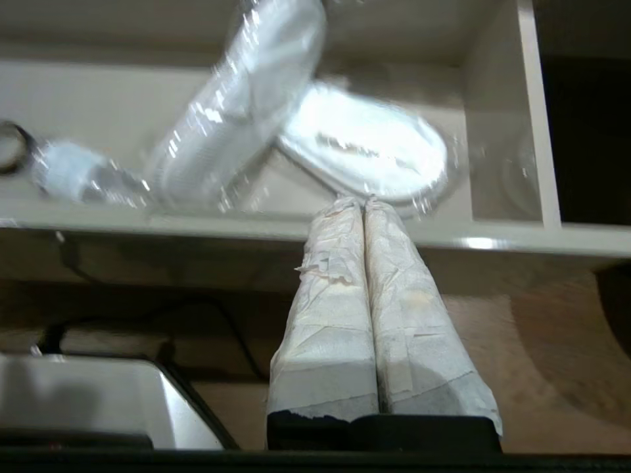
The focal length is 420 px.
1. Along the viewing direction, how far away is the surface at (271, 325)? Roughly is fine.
About 33 inches.
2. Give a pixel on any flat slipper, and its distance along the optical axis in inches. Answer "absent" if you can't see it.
(368, 148), 19 inches
